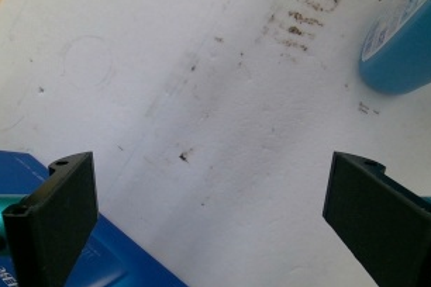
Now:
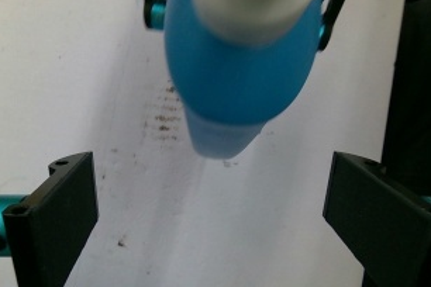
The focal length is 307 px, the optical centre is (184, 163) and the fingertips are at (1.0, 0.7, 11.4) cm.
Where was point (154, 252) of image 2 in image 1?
[219, 182]
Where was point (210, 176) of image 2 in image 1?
[333, 117]
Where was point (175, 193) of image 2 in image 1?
[276, 121]
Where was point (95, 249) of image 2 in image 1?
[150, 151]
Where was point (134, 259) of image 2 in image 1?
[192, 181]
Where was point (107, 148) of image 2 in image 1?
[211, 34]
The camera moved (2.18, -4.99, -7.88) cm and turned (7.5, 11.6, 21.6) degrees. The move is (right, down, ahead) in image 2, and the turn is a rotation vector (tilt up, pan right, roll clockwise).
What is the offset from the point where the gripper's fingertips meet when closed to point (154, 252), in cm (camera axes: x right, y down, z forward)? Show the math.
Same point in image 1: (219, 182)
Lens distortion: small
Corrected for the turn = (219, 182) rotated by (-7.5, -11.6, -21.6) degrees = (170, 219)
Disparity in y = 219 - 252 = -33 px
Pixels from centre = 219 - 163 = 56 px
Depth = (focal length * move down - pixels from centre * move ahead) / disparity = (307 * (-4.99) - 56 * (-7.88)) / (-33) = (-1531.93 - (-441.28)) / (-33) = -1090.65 / (-33) = 33.1 cm
Right of the camera = (x - centre x) * depth / focal length = (154 - 184) * 33.1 / 307 = -3.2 cm
Down from the camera = (y - centre y) * depth / focal length = (252 - 163) * 33.1 / 307 = 9.6 cm
Offset = (right, down, depth) - fingertips = (-3.2, 9.6, 33.1) - (1.0, 0.7, 11.4) = (-4.2, 8.9, 21.7) cm
Would closing now pinch that exact spot? no
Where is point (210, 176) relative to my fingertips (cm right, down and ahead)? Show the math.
Same point in image 1: (333, 117)
Lens distortion: small
Corrected for the turn = (333, 117) rotated by (-7.5, -11.6, -21.6) degrees = (244, 122)
Disparity in y = 122 - 176 = -54 px
Pixels from centre = 122 - 163 = -41 px
Depth = (focal length * move down - pixels from centre * move ahead) / disparity = (307 * (-4.99) - (-41) * (-7.88)) / (-54) = (-1531.93 - 323.08) / (-54) = -1855.01 / (-54) = 34.4 cm
Right of the camera = (x - centre x) * depth / focal length = (210 - 184) * 34.4 / 307 = 2.9 cm
Down from the camera = (y - centre y) * depth / focal length = (176 - 163) * 34.4 / 307 = 1.5 cm
Offset = (right, down, depth) - fingertips = (2.9, 1.5, 34.4) - (1.0, 0.7, 11.4) = (1.9, 0.8, 23.0) cm
Would closing now pinch that exact spot? no
